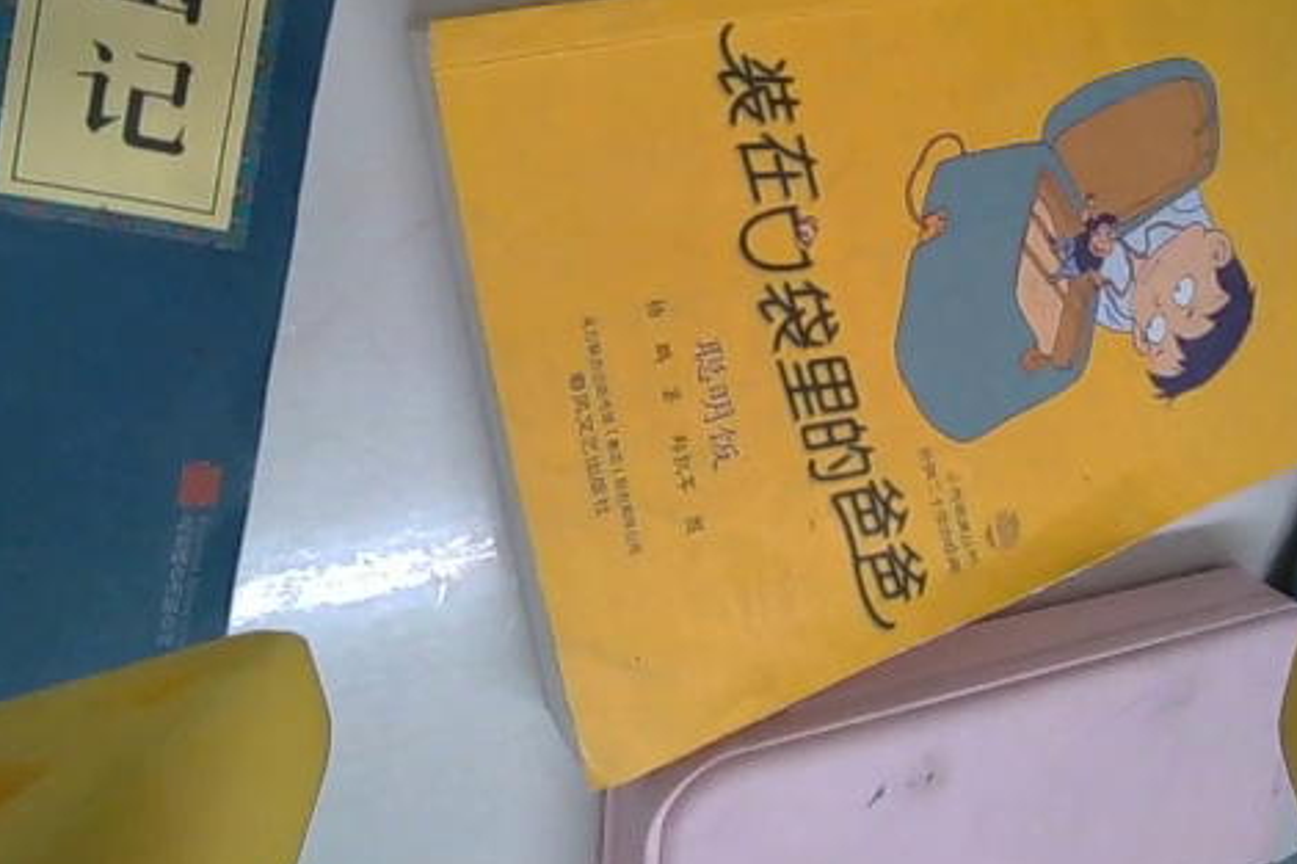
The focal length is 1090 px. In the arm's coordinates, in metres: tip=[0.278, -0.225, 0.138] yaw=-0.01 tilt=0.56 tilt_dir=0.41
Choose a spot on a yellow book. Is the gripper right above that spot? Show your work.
Yellow book: at (867, 338)
Going straight down, the gripper lands at: (487, 364)
Error right in the image: about 0.076 m
Error up in the image: about -0.007 m, ignoring height (the point only appears above the landing spot because of the viewpoint)
Image right, in the arm's axes = (cos(yaw), sin(yaw)) = (cos(-0.01), sin(-0.01)) = (1.000, -0.010)
Image up, in the arm's axes = (-sin(yaw), cos(yaw)) = (0.010, 1.000)
Move = error right * image right + error up * image up = 0.076 * (1.000, -0.010) + (-0.007) * (0.010, 1.000) = (0.076, -0.008) m
Target = tip + move = (0.278, -0.225) + (0.076, -0.008) = (0.354, -0.233) m
Distance to move = sqrt(0.076^2 + (-0.008)^2) = 0.076 m
Lined up (within 0.02 m)? 0.076 >= 0.02, so no
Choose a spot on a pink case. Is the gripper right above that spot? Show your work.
Pink case: at (1005, 793)
Going straight down, the gripper lands at: (487, 364)
Error right in the image: about 0.107 m
Error up in the image: about -0.120 m
Image right, in the arm's axes = (cos(yaw), sin(yaw)) = (cos(-0.01), sin(-0.01)) = (1.000, -0.010)
Image up, in the arm's axes = (-sin(yaw), cos(yaw)) = (0.010, 1.000)
Move = error right * image right + error up * image up = 0.107 * (1.000, -0.010) + (-0.120) * (0.010, 1.000) = (0.106, -0.121) m
Target = tip + move = (0.278, -0.225) + (0.106, -0.121) = (0.384, -0.346) m
Distance to move = sqrt(0.106^2 + (-0.121)^2) = 0.161 m
Lined up (within 0.02 m)? 0.161 >= 0.02, so no
